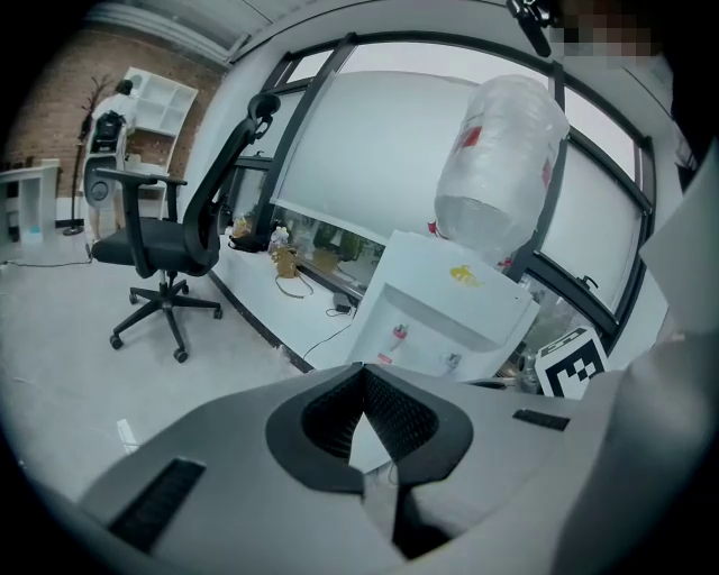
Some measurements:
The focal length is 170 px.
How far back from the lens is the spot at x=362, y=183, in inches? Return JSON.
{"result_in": 36.9}
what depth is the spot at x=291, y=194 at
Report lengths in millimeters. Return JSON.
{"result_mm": 1164}
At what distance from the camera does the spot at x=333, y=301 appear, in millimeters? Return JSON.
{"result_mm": 949}
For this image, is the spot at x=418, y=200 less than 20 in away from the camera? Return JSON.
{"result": false}
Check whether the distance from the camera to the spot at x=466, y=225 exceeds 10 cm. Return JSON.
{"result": true}
